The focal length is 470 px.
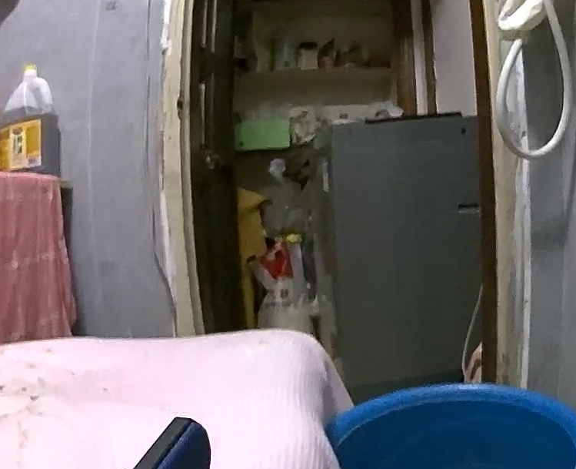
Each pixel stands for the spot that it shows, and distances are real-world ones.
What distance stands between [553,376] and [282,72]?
1790 mm

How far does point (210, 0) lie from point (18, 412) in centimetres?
179.0

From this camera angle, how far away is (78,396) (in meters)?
0.366

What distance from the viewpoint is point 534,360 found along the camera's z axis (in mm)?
946

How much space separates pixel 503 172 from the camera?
3.114 feet

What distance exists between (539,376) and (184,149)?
0.938m

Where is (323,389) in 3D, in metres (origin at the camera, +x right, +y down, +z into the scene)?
(0.032, 0.155, 0.459)

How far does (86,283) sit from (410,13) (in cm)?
188.6

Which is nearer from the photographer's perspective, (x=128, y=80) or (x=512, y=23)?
(x=512, y=23)

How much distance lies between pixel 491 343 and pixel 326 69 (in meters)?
1.594

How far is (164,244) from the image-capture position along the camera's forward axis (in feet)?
3.130

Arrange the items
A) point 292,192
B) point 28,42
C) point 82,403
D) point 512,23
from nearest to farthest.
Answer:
point 82,403, point 512,23, point 28,42, point 292,192

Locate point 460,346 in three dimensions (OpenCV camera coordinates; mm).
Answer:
(514, 336, 1331)

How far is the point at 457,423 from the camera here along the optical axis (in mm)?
499

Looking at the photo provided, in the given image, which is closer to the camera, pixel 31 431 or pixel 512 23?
pixel 31 431

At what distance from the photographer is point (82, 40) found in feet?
3.020

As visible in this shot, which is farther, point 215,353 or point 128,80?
point 128,80

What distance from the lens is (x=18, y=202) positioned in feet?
2.341

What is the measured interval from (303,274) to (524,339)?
1.067m

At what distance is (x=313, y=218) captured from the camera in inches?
70.34

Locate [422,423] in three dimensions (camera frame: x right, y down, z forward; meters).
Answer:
(0.153, 0.223, 0.508)

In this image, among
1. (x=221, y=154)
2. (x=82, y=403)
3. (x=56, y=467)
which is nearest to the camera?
(x=56, y=467)

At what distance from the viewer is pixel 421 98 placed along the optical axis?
2.073 metres
